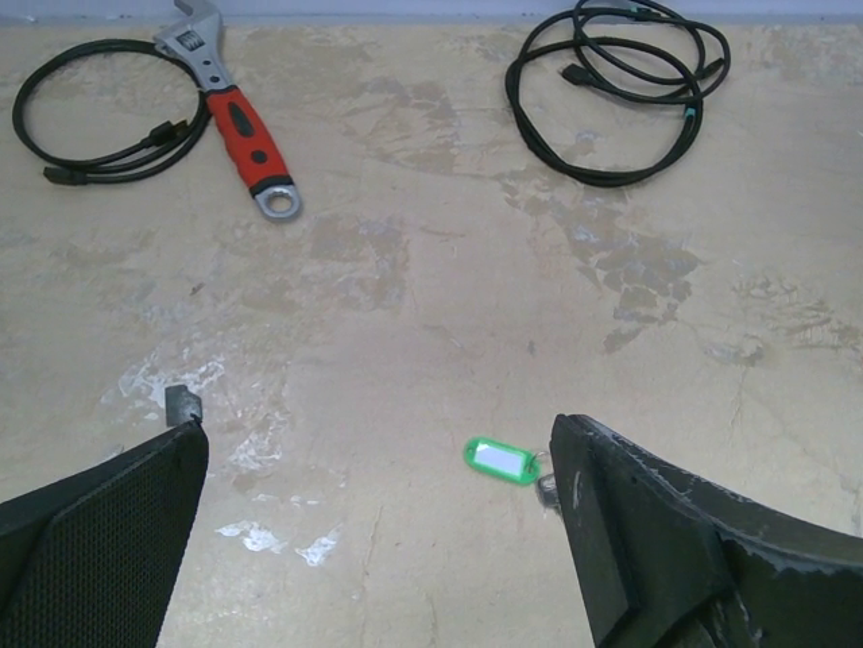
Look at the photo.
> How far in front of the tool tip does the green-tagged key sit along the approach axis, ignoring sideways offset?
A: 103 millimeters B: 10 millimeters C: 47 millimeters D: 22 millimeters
A: 103 millimeters
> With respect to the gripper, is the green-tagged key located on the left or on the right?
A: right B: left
A: right
